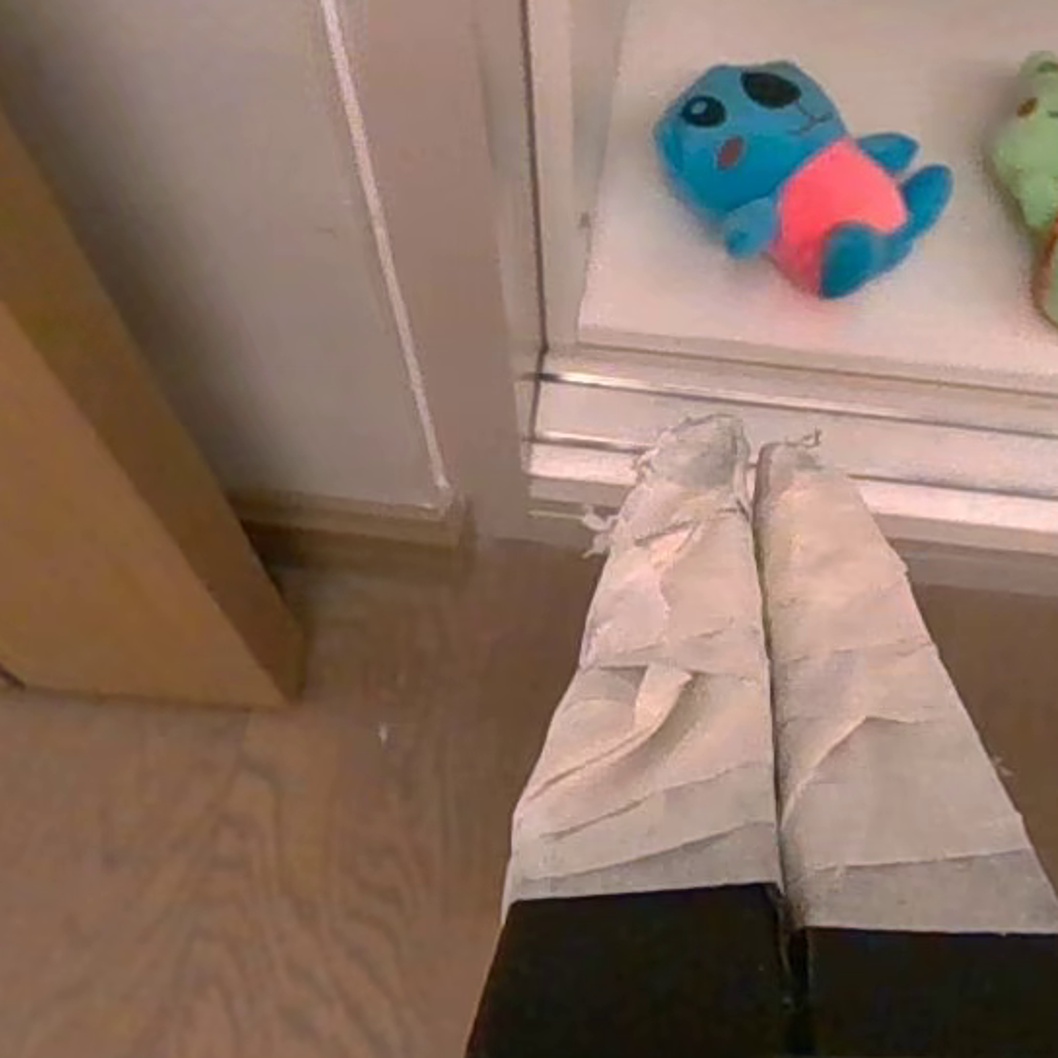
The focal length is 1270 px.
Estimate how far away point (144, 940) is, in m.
0.71
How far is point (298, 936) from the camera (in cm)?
70.9
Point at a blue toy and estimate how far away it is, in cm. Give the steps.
Position in the image: (802, 199)
Edge pixels: (673, 102), (908, 251)
Span in the image = √((908 - 673)² + (251 - 102)²) = 278 px
Real span ≈ 17.0 cm
Distance from the camera = focal length × real span / span in the image = 1270 × 17.0 / 278 = 77.7 cm
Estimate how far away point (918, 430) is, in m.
0.78
